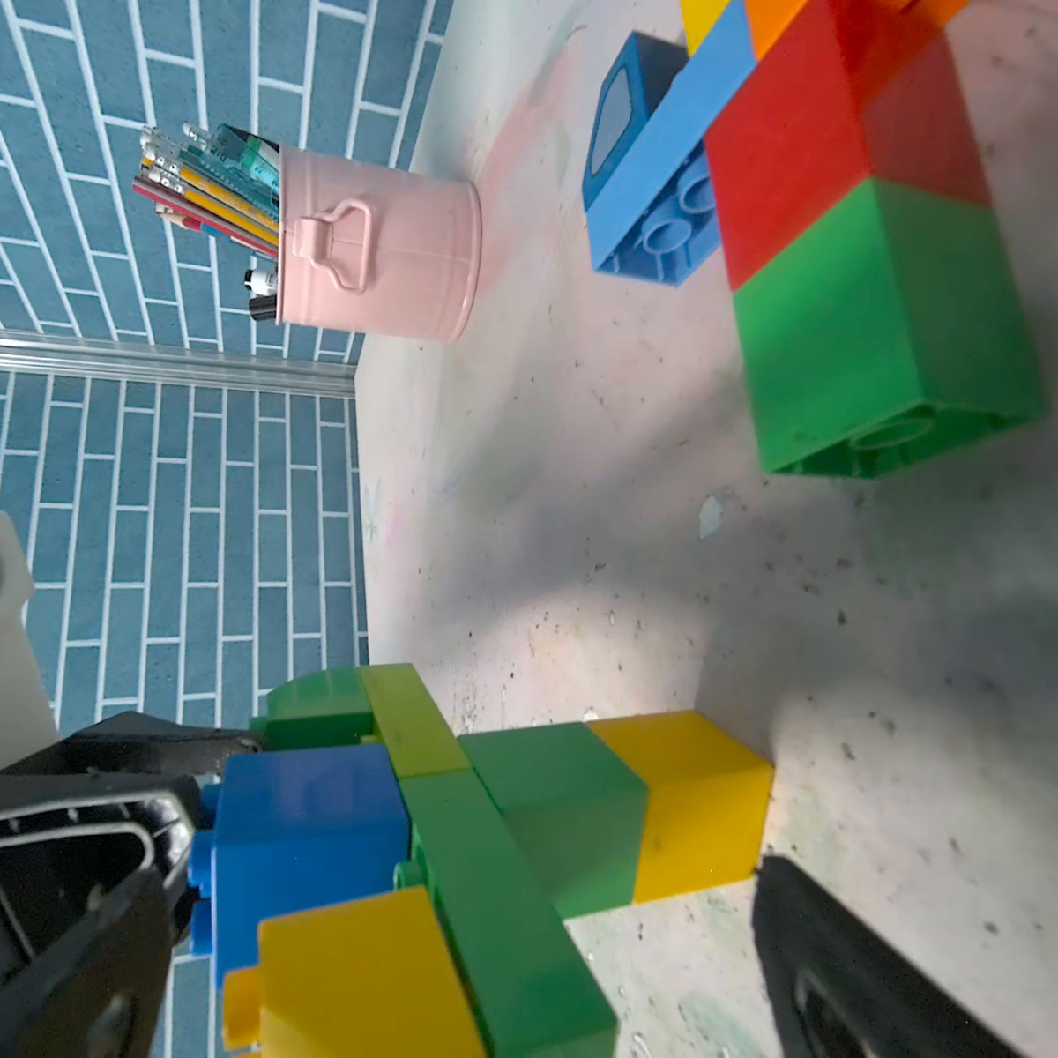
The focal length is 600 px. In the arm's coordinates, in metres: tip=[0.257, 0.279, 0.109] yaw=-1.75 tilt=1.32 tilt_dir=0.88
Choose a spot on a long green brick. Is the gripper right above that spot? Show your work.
Long green brick: at (534, 994)
Where the gripper would land: (917, 819)
Gap right in the picture: about 0.012 m (measured parallel to the ground, though from here the point appears left of the landing spot)
Gap up in the picture: about -0.010 m
Picture right, in the arm's axes = (cos(yaw), sin(yaw)) = (cos(-1.75), sin(-1.75)) = (-0.178, -0.984)
Picture up, in the arm's axes = (-sin(yaw), cos(yaw)) = (0.984, -0.178)
Move = gap right * picture right + gap up * picture up = 0.012 * (-0.178, -0.984) + (-0.010) * (0.984, -0.178) = (-0.012, -0.010) m
Goal = tip + move = (0.257, 0.279) + (-0.012, -0.010) = (0.245, 0.269) m
Distance to move = sqrt((-0.012)^2 + (-0.010)^2) = 0.016 m
Lined up (within 0.02 m)? 0.016 < 0.02, so yes
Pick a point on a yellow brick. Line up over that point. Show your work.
Yellow brick: at (711, 780)
Where the gripper would land: (917, 819)
Gap right in the picture: about -0.032 m
Gap up in the picture: about -0.002 m
Picture right, in the arm's axes = (cos(yaw), sin(yaw)) = (cos(-1.75), sin(-1.75)) = (-0.178, -0.984)
Picture up, in the arm's axes = (-sin(yaw), cos(yaw)) = (0.984, -0.178)
Move = gap right * picture right + gap up * picture up = -0.032 * (-0.178, -0.984) + (-0.002) * (0.984, -0.178) = (0.004, 0.032) m
Goal = tip + move = (0.257, 0.279) + (0.004, 0.032) = (0.261, 0.311) m
Distance to move = sqrt(0.004^2 + 0.032^2) = 0.032 m
Lined up already (within 0.02 m)? 0.032 >= 0.02, so no
